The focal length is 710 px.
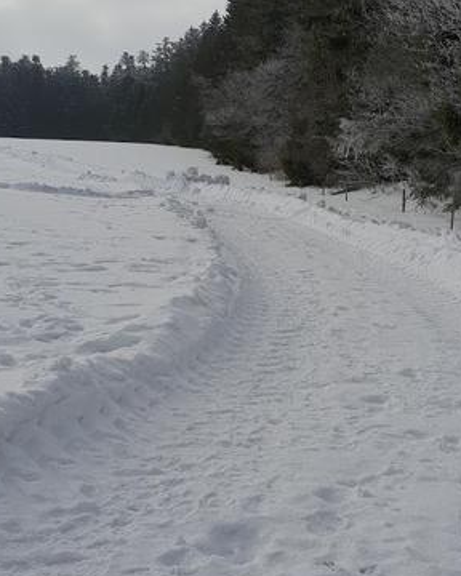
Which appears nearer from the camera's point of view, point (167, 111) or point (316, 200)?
point (316, 200)

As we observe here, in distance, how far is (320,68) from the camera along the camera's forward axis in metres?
30.0

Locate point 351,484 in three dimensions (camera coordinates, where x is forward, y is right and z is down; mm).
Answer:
(4636, 805, 1295)

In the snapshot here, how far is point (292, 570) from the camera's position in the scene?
11.9ft

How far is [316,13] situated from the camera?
29.5 meters

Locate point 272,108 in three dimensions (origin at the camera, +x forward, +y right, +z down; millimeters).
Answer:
(42749, 2638, -10971)

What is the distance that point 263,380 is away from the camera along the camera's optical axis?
689cm

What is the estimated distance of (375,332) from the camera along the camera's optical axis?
875 centimetres

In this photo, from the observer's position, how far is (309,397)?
6.34 m

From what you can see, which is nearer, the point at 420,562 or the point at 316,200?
the point at 420,562

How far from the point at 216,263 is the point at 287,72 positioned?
3133 cm

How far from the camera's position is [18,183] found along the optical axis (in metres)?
30.2

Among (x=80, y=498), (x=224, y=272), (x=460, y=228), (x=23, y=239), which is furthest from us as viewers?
(x=460, y=228)

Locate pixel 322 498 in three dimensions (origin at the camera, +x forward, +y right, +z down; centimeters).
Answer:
(442, 58, 132)

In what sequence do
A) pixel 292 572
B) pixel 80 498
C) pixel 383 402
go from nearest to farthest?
pixel 292 572 → pixel 80 498 → pixel 383 402

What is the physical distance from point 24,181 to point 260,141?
17.8 m

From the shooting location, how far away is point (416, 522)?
4.11 metres

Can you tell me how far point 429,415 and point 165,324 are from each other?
3286 mm

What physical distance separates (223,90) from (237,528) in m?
49.7

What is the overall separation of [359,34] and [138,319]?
70.7ft

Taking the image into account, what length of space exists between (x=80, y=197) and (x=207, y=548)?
24993 millimetres

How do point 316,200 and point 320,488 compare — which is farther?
point 316,200

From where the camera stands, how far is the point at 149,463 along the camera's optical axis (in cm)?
497
